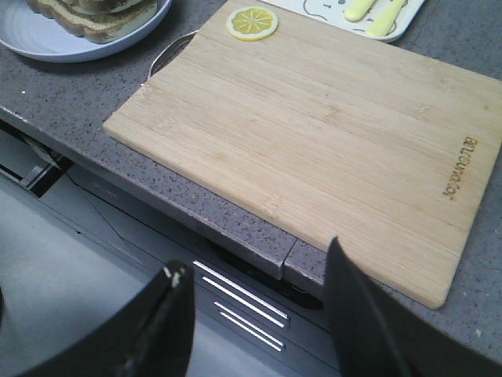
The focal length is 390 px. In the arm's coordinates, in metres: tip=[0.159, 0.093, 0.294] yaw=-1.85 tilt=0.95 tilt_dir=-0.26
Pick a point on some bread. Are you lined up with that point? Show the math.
Bread: pixel (103, 27)
Spot straight below the gripper: (269, 370)
Error right in the picture ~ -0.171 m
Error up in the picture ~ 0.350 m
Picture right, in the arm's axes = (cos(yaw), sin(yaw)) = (cos(-1.85), sin(-1.85)) = (-0.276, -0.961)
Picture up, in the arm's axes = (-sin(yaw), cos(yaw)) = (0.961, -0.276)
Move = error right * picture right + error up * picture up = -0.171 * (-0.276, -0.961) + 0.350 * (0.961, -0.276) = (0.384, 0.068) m
Target = tip + move = (0.159, 0.093) + (0.384, 0.068) = (0.543, 0.161) m
Length of the move = sqrt(0.384**2 + 0.068**2) = 0.390 m
Lined up (within 0.02 m)? 0.390 >= 0.02, so no
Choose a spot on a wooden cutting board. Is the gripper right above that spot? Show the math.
Wooden cutting board: pixel (335, 133)
Spot straight below the gripper: (269, 370)
Error right in the picture ~ 0.068 m
Error up in the picture ~ 0.194 m
Picture right, in the arm's axes = (cos(yaw), sin(yaw)) = (cos(-1.85), sin(-1.85)) = (-0.276, -0.961)
Picture up, in the arm's axes = (-sin(yaw), cos(yaw)) = (0.961, -0.276)
Move = error right * picture right + error up * picture up = 0.068 * (-0.276, -0.961) + 0.194 * (0.961, -0.276) = (0.168, -0.119) m
Target = tip + move = (0.159, 0.093) + (0.168, -0.119) = (0.327, -0.026) m
Length of the move = sqrt(0.168**2 + (-0.119)**2) = 0.206 m
Lined up (within 0.02 m)? 0.206 >= 0.02, so no
